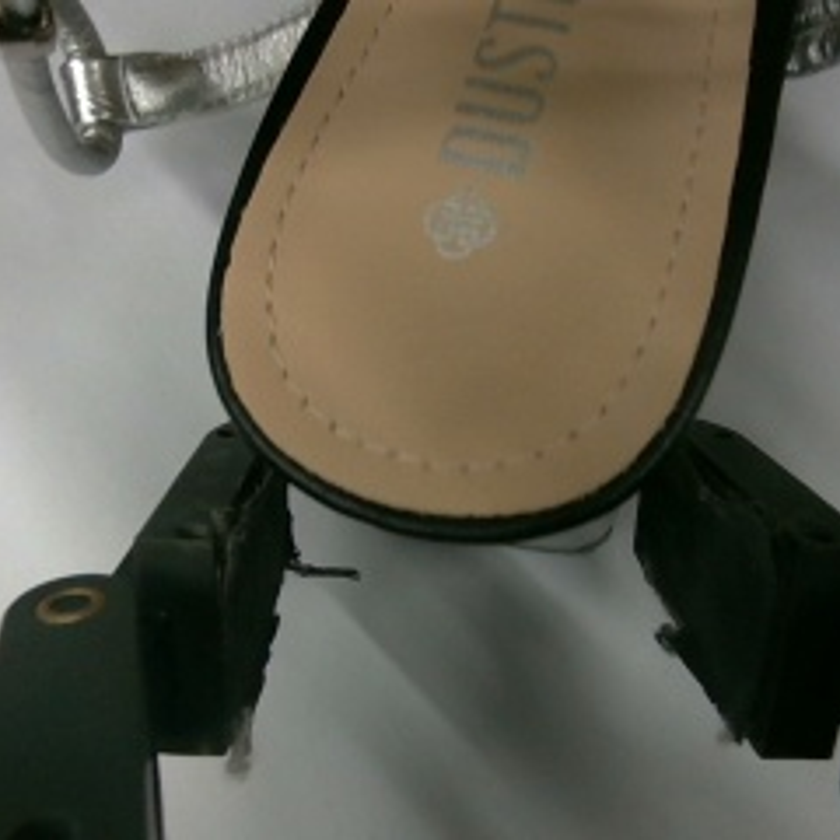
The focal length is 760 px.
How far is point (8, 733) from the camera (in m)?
0.052
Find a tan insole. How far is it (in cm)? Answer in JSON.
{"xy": [474, 274], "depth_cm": 8.9}
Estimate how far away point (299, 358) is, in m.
0.075
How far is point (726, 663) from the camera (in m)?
0.077
